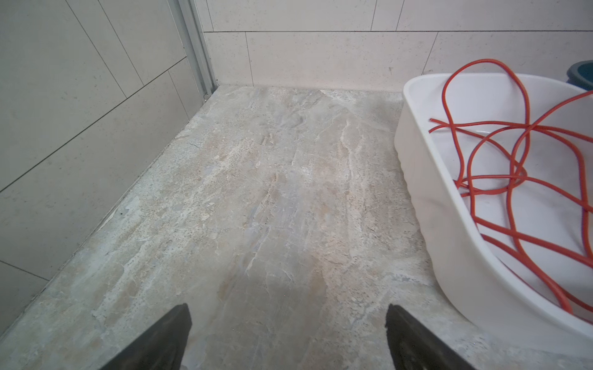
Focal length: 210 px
**Is the white bin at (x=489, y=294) leftward or rightward of the gripper?**
right

